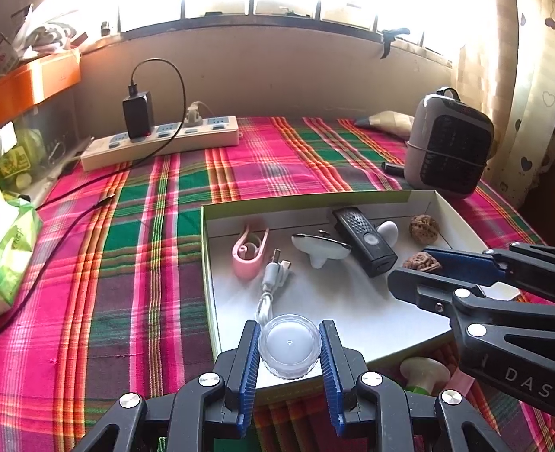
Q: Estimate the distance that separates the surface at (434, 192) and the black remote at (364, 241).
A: 125 mm.
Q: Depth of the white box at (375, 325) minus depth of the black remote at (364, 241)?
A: -33 mm.
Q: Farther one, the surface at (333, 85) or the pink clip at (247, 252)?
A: The surface at (333, 85).
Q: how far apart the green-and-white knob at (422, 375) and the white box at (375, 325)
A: 54 mm.
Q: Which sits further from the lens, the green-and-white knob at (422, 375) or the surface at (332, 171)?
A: The surface at (332, 171).
